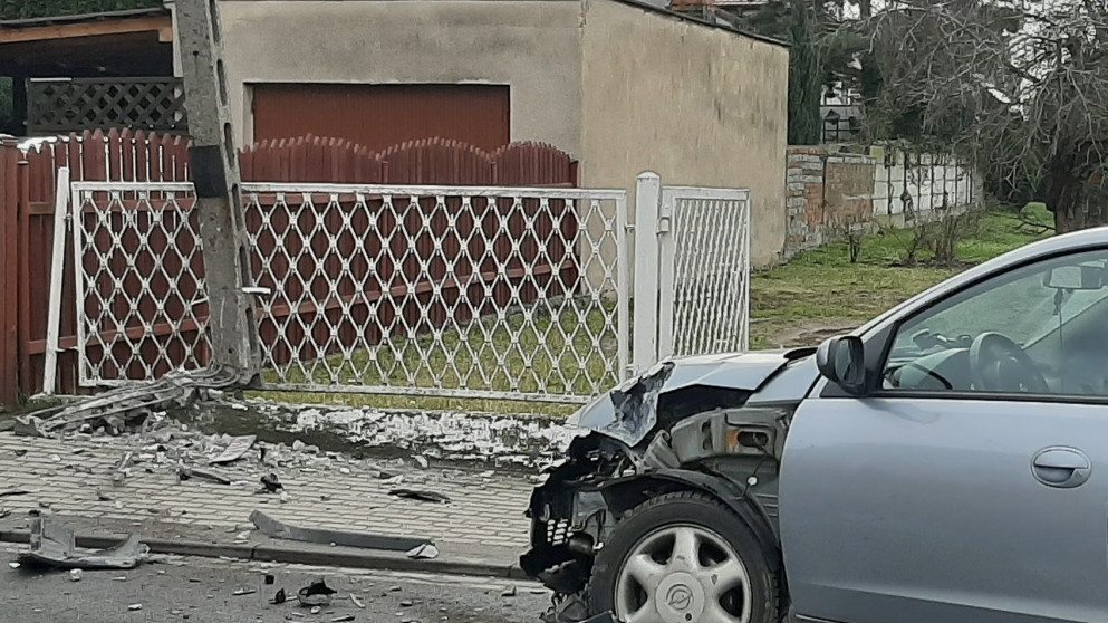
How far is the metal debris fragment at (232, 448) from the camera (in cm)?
995.3
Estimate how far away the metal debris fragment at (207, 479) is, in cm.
949.2
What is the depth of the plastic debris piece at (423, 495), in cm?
912.5
